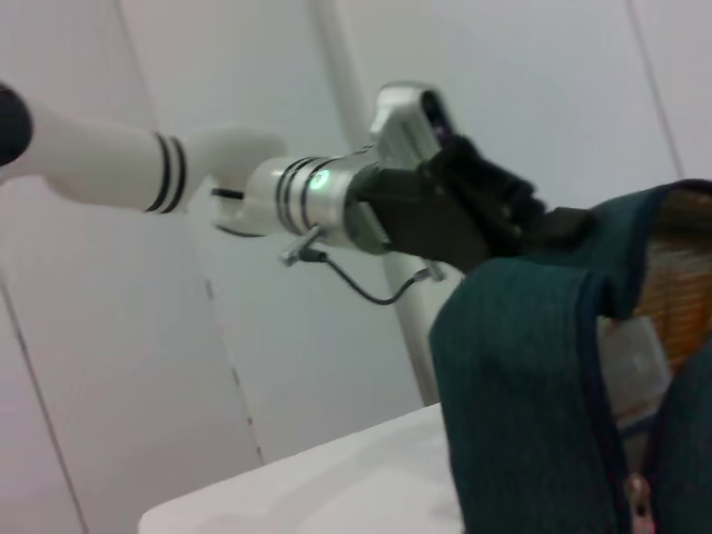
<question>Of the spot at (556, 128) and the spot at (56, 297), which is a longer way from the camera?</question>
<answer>spot at (56, 297)</answer>
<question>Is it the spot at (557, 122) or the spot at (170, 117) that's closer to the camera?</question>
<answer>spot at (557, 122)</answer>
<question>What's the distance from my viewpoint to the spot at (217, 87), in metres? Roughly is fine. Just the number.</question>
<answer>1.3</answer>
